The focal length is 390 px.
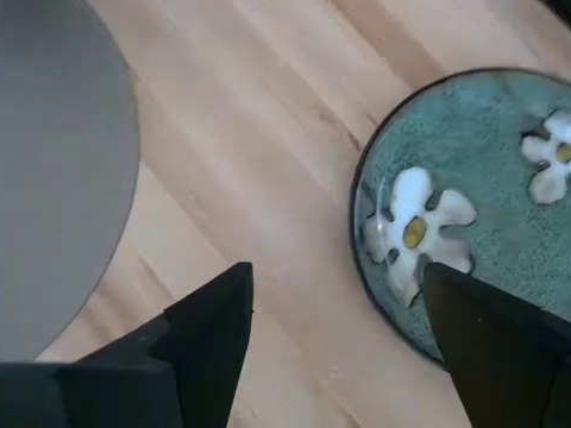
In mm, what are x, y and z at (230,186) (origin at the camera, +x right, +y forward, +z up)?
(-40, 285, 20)

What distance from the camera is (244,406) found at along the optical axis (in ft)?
0.861

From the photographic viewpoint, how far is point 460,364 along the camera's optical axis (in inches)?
3.35

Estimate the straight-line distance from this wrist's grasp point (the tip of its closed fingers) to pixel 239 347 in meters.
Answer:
0.035

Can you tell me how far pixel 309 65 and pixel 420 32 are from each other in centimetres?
9.0

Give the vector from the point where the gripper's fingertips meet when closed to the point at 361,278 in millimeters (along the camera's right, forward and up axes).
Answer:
(32, 139, -23)

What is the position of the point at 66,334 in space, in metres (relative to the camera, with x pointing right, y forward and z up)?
(-0.154, 0.278, -0.085)

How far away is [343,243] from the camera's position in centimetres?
27.3

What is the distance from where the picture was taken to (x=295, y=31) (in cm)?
29.9

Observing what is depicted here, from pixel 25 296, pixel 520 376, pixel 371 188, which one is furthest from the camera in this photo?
pixel 25 296

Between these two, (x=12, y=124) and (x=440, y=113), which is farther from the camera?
(x=12, y=124)

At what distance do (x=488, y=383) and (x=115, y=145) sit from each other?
28.9 centimetres

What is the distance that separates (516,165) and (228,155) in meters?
0.208

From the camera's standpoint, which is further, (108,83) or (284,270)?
(108,83)

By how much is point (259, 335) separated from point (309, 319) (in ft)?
0.119

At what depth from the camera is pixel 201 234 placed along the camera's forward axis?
281 mm

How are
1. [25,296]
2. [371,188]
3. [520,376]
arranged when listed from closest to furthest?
[520,376] < [371,188] < [25,296]

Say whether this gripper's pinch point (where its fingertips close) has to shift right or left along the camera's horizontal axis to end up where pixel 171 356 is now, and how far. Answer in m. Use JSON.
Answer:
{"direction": "left", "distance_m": 0.034}

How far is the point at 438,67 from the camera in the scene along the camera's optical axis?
0.942ft

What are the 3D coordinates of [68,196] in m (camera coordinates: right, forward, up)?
(-0.159, 0.292, 0.013)

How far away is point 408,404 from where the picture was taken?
25.5cm

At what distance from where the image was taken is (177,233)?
283 mm

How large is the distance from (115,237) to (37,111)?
4.64 inches

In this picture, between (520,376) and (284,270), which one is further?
(284,270)

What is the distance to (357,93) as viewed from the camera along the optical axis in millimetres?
289

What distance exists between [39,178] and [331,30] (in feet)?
0.811

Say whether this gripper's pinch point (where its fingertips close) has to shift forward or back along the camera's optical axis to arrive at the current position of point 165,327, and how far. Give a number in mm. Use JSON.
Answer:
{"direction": "back", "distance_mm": 40}
